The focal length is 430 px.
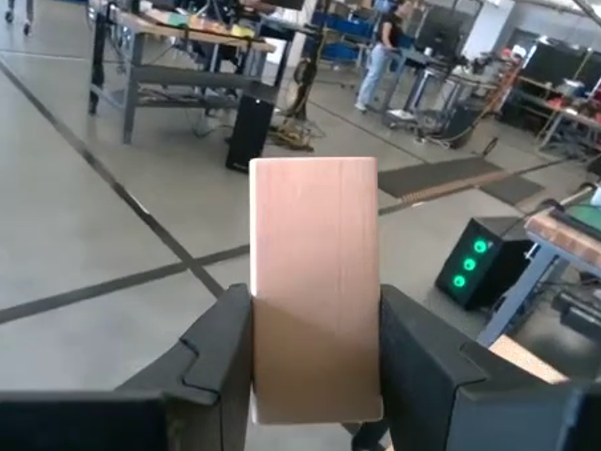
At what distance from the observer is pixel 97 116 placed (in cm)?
358.2

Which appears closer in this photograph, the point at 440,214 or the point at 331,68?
the point at 440,214

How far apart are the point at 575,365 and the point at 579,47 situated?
21.128ft

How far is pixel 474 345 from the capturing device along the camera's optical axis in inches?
2.97

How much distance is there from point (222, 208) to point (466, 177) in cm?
336.0

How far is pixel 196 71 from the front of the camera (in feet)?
11.923

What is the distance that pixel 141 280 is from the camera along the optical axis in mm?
1988

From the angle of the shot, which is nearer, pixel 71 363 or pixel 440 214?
pixel 71 363

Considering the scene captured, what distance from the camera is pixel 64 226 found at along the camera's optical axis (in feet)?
7.058

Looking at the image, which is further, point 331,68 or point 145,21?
point 331,68

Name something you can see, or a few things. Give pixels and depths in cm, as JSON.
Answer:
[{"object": "tan block", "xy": [314, 284], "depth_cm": 10.3}]

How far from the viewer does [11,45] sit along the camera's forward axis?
443.9 cm

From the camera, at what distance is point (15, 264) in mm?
1813

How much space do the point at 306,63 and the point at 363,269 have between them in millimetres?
5489

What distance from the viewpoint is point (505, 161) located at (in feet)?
21.012

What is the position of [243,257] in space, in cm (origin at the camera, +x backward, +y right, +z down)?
(-242.1, -32.2, 18.0)

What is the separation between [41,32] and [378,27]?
14.564 ft

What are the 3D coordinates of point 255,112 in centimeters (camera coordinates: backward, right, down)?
(-334.7, -35.0, -87.6)
